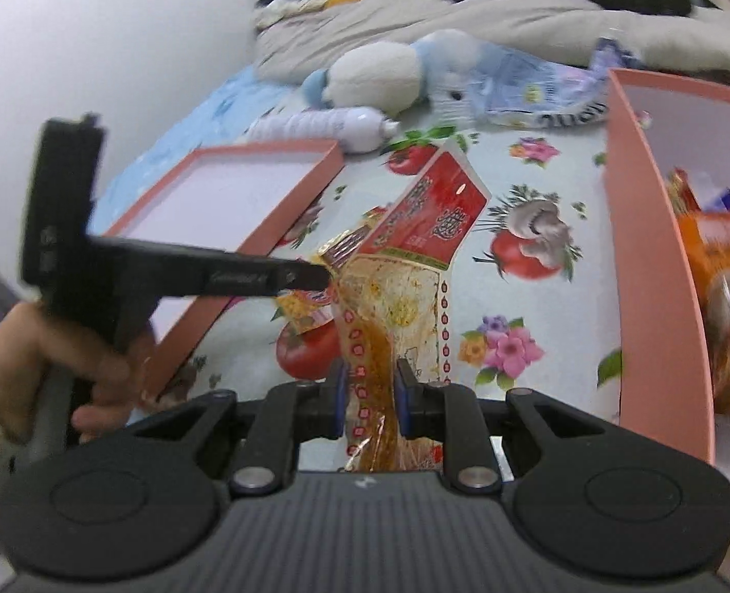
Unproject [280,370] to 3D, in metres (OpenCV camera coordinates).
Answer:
(-0.065, 0.057, 0.286)

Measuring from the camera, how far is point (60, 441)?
0.488ft

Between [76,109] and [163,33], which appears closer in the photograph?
[76,109]

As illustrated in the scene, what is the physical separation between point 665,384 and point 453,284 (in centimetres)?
18.7

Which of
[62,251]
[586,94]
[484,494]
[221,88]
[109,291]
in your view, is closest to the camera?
[484,494]

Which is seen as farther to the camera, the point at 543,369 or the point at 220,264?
the point at 543,369

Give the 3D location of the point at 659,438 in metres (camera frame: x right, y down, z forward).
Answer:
(0.121, 0.060, 0.114)

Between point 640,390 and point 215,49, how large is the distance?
1.911 metres

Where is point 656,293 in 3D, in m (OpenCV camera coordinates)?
(0.145, 0.000, 0.150)

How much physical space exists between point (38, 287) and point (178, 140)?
0.756 m

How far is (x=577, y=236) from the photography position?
28.8cm

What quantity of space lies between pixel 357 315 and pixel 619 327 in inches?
7.90

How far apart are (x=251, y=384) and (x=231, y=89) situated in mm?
913

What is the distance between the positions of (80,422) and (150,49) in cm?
159.3

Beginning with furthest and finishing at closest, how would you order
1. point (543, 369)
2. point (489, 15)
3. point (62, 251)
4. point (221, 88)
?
point (221, 88)
point (489, 15)
point (543, 369)
point (62, 251)

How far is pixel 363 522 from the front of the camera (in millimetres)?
48

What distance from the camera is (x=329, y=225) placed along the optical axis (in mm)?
385

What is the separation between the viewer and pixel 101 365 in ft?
0.510

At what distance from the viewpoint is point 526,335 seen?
0.247 metres

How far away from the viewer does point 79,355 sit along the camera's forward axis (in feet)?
0.480

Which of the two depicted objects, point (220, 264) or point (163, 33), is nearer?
point (220, 264)

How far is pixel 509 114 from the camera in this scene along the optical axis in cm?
39.2

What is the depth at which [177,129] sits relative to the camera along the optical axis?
81.0 cm
